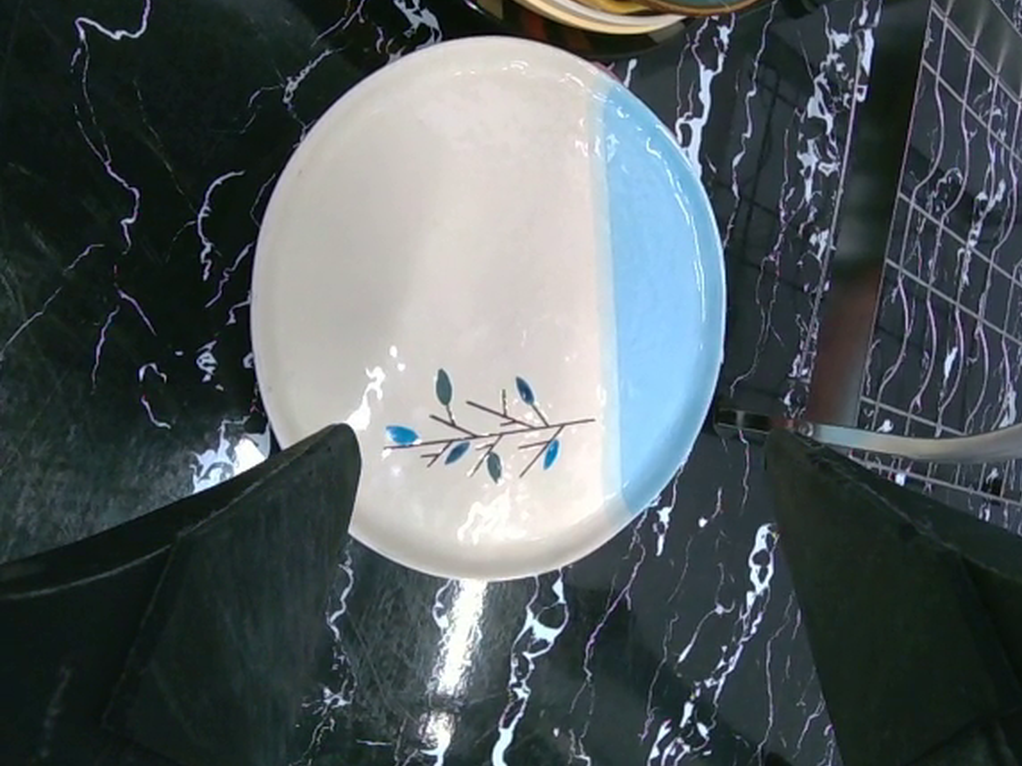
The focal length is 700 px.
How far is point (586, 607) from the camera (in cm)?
35.0
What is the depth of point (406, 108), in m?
0.241
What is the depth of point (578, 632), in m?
0.347
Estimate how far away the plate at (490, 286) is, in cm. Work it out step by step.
Physical span ≈ 20.6 cm
Opposite edges: (334, 107), (645, 506)
Span in pixels = √((645 − 334)² + (506 − 107)²) = 506 px
Depth = focal length × physical span / span in pixels = 700 × 20.6 / 506 = 28.5 cm
